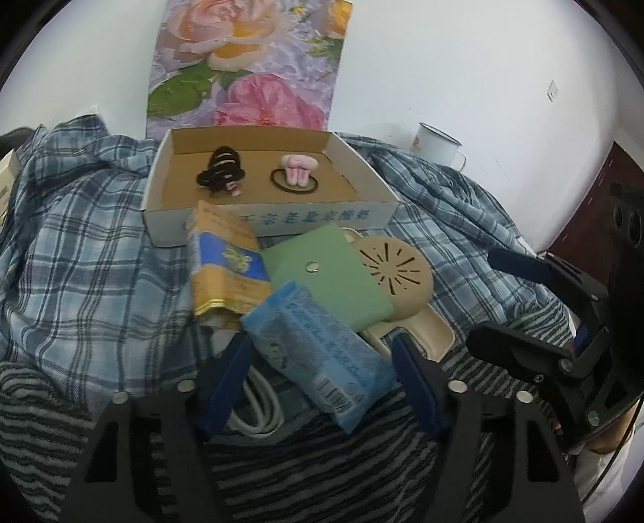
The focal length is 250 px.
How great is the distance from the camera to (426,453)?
0.106 metres

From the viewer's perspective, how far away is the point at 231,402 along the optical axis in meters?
0.079

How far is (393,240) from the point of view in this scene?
8.33 inches

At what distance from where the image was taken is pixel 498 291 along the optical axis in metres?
0.252

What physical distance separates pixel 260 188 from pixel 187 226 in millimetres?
129

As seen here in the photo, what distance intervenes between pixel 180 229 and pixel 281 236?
90 millimetres

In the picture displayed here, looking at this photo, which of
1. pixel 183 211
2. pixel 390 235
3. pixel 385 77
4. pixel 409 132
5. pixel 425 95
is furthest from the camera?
pixel 409 132

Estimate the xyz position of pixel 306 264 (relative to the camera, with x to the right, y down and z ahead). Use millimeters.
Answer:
(-12, -5, 179)

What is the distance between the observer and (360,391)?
4.08 inches

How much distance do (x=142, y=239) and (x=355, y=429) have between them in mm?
219

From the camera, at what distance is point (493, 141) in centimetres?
61.0

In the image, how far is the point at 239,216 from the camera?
0.178m

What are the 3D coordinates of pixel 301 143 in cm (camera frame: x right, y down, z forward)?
(-3.1, -18.9, 32.8)

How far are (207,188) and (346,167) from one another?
18.3 centimetres

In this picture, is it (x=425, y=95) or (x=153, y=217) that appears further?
(x=425, y=95)

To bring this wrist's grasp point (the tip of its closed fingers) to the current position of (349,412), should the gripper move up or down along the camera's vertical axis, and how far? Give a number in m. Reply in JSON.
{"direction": "down", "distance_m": 0.030}

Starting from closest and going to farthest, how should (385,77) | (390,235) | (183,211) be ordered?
(183,211) < (390,235) < (385,77)

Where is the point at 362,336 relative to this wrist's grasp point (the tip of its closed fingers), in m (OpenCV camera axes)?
(0.027, 0.009, 0.032)

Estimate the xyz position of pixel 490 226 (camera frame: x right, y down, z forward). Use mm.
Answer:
(266, -71, 322)

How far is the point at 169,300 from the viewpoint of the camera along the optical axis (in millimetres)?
143

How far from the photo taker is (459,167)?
0.654m

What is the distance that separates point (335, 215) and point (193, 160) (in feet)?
0.658

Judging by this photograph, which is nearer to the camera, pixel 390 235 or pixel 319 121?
pixel 390 235

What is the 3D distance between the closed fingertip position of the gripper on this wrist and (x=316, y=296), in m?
0.036

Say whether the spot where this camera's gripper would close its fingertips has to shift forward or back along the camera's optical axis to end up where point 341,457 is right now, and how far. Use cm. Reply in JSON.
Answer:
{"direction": "back", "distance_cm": 3.1}

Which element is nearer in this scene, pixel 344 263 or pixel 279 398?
pixel 279 398

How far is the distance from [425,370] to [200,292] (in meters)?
0.109
